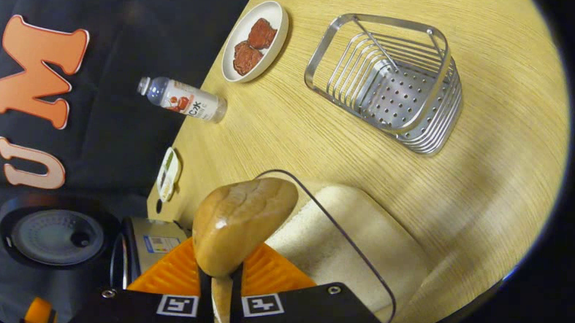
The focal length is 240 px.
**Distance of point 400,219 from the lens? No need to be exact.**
around 20 centimetres

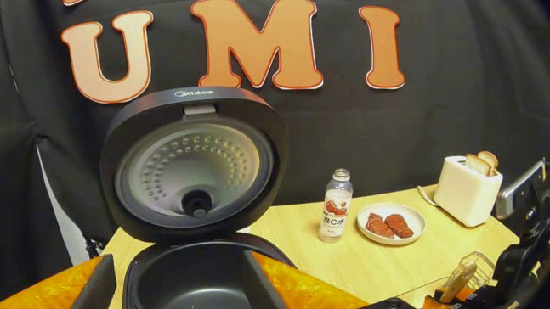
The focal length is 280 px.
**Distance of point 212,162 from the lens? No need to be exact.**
around 33 centimetres

